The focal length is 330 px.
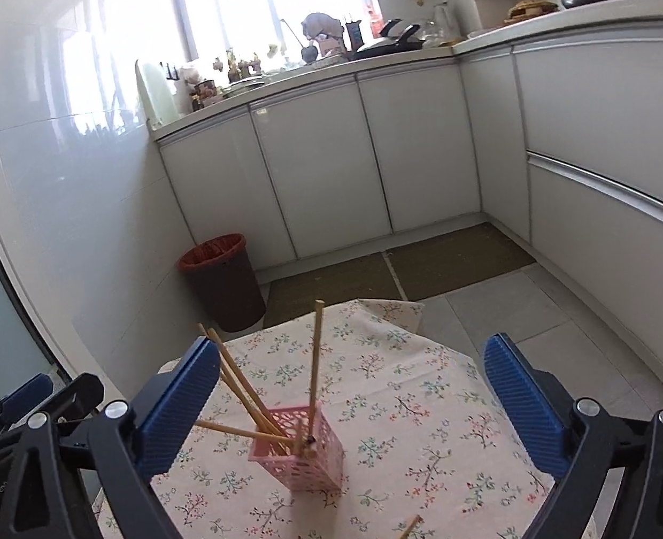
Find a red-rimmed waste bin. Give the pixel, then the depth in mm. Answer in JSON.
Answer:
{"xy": [222, 280], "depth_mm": 1057}

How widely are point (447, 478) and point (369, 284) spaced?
906mm

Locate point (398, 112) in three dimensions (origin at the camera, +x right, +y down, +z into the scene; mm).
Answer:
(236, -566, 1077)

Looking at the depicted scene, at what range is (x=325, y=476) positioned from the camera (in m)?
0.312

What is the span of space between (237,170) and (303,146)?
10.43 inches

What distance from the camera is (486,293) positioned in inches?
37.40

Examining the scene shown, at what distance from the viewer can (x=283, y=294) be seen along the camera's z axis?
1300 millimetres

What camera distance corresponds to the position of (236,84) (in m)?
1.429

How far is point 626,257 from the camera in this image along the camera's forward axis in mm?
489

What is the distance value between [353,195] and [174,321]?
2.600ft

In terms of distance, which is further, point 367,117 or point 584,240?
point 367,117

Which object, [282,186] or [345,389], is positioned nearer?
[345,389]

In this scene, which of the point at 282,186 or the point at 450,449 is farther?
the point at 282,186

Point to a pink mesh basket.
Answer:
(305, 455)

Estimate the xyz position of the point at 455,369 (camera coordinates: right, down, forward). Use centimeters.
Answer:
(17.9, 14.9, 44.5)

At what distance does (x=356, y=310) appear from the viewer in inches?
24.40

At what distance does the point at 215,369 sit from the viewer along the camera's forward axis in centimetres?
10.7

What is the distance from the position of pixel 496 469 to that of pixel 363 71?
1171mm

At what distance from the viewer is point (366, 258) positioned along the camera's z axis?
136.2cm
